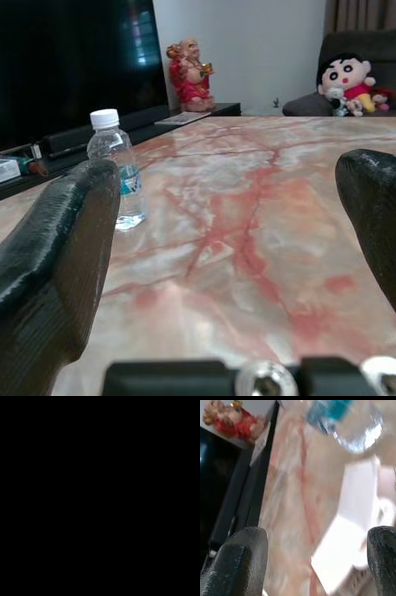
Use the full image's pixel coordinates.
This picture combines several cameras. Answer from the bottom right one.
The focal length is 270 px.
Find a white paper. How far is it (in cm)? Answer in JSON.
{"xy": [359, 533], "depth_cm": 21.1}
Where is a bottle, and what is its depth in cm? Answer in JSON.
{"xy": [326, 401], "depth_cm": 24.6}
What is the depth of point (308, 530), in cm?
33.0
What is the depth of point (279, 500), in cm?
47.3
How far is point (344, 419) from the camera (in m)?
0.256
